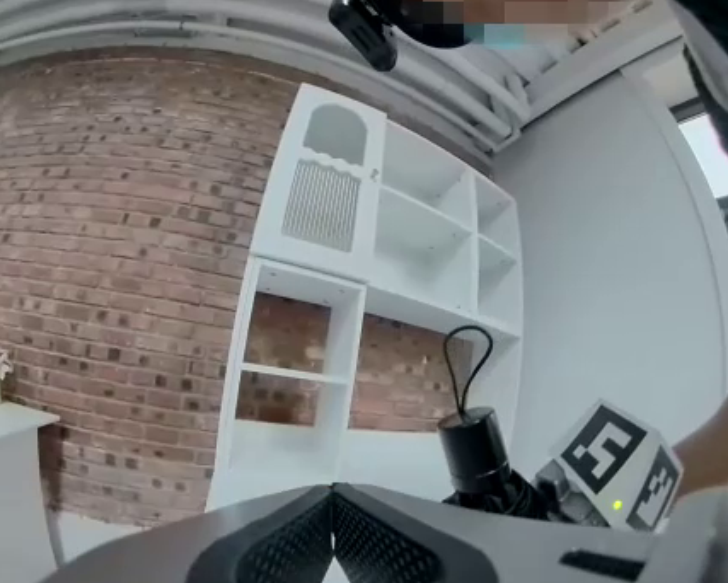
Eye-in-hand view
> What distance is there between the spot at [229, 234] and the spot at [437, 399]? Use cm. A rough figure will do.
108 centimeters
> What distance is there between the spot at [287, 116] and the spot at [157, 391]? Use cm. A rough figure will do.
125 centimeters
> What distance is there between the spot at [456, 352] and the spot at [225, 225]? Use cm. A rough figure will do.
111 centimeters
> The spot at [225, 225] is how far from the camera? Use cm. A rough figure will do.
The camera is 84 centimeters from the spot at [225, 225].
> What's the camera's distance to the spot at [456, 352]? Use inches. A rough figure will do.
It's about 47 inches away.
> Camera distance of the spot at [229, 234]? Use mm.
Maybe 837 millimeters.
